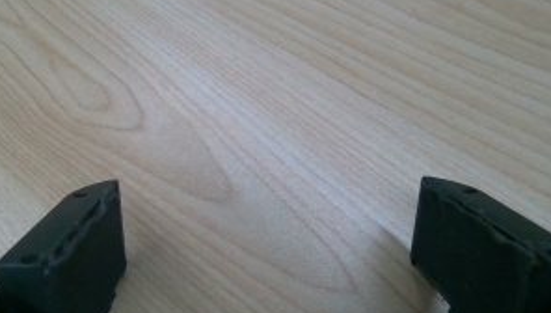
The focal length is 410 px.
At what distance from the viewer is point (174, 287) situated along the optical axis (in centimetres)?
9.7

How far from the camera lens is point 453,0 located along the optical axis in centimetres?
16.4

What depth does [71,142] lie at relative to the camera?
115mm

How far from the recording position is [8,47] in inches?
5.19

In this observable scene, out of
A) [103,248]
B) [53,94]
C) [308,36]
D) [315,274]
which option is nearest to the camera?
[103,248]

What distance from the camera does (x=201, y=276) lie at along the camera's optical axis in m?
0.099

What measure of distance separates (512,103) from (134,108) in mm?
121

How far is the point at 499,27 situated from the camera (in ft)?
0.520

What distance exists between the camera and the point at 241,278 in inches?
3.93

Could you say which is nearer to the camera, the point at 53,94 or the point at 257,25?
the point at 53,94

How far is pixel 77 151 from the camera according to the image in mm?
114

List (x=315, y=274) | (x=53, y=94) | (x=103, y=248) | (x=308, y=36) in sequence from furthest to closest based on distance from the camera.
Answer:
(x=308, y=36)
(x=53, y=94)
(x=315, y=274)
(x=103, y=248)

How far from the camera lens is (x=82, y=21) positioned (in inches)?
5.58

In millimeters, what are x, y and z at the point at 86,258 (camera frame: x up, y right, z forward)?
(-18, -33, 67)

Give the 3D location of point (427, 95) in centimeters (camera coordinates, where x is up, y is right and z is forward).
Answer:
(1.9, 4.9, 13.8)

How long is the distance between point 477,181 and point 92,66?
0.411 feet

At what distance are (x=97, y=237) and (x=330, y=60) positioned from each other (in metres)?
0.099

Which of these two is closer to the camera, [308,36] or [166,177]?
[166,177]

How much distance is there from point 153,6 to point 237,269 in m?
0.103

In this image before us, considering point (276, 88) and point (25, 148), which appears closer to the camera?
point (25, 148)

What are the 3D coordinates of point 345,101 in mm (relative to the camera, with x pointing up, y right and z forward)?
(17, 22, 133)

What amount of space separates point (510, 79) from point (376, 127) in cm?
5.3

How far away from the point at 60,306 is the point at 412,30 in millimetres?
143
